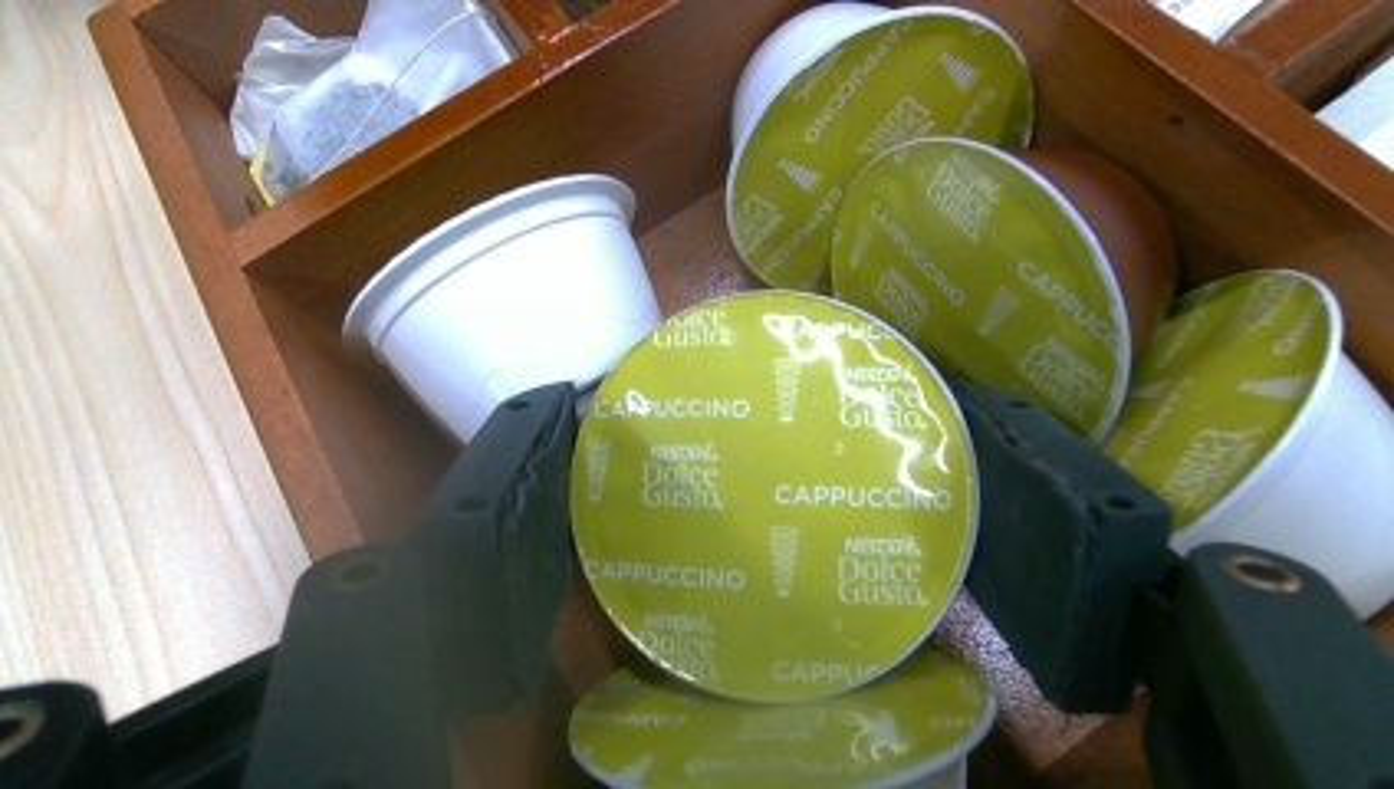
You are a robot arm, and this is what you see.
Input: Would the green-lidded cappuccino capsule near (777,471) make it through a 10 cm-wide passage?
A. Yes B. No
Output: A
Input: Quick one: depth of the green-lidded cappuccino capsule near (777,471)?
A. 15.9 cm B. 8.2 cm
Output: B
